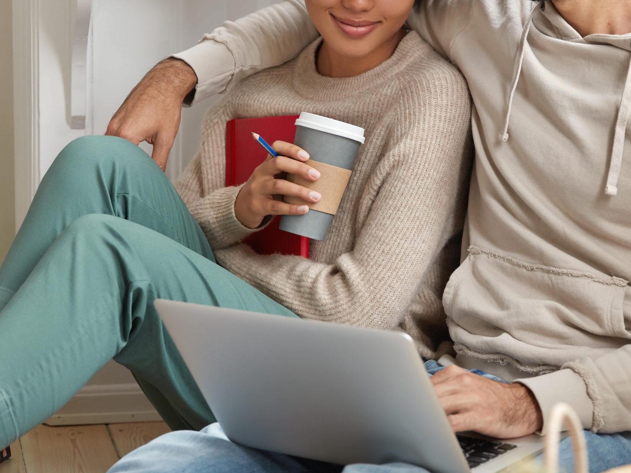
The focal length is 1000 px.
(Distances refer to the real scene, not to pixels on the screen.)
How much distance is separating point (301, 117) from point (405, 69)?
30 centimetres

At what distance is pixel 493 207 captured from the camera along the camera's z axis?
1.41 meters

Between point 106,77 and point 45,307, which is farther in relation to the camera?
point 106,77

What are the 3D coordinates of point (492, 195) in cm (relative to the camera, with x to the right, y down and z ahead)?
(25, -6, 143)

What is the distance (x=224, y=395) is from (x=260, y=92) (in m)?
0.69

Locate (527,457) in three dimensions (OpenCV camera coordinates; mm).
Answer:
(229, 238, 1081)

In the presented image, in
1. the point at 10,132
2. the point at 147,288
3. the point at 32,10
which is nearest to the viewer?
the point at 147,288

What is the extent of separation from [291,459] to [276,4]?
0.94 meters

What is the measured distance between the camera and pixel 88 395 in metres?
2.02

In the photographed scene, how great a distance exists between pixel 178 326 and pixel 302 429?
6.9 inches

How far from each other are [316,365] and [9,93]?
162cm

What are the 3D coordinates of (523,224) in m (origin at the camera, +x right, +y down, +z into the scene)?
(0.29, -0.02, 1.39)

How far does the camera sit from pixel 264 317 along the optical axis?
95cm

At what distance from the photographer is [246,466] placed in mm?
1145

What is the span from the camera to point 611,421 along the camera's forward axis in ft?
3.86

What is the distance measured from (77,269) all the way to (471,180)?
2.10 feet

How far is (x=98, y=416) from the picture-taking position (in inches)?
79.7

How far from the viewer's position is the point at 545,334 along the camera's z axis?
4.35 ft

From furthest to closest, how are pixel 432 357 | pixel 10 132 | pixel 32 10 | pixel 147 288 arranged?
pixel 10 132 → pixel 32 10 → pixel 432 357 → pixel 147 288

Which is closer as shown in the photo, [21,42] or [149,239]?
[149,239]

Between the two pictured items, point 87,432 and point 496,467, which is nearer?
point 496,467

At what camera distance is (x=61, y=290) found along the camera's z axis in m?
1.18

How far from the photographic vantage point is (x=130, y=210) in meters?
1.44
